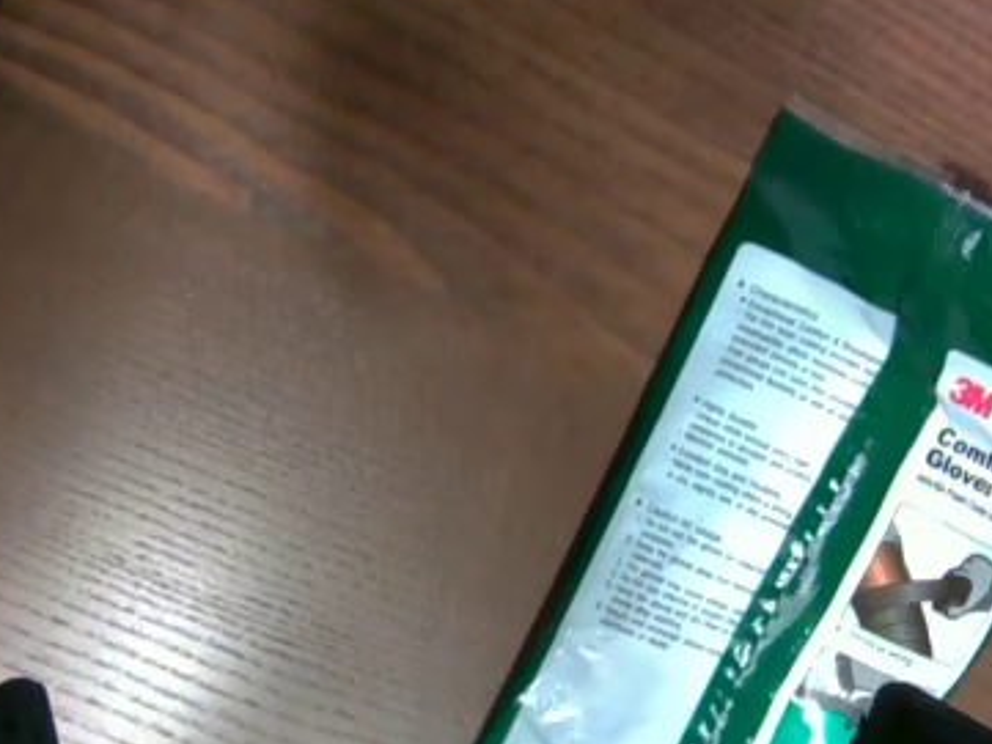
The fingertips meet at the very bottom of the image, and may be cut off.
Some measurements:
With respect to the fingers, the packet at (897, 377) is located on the right.
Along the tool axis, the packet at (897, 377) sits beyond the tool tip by 16 centimetres.
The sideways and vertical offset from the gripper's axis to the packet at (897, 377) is 13 centimetres right and 3 centimetres down.
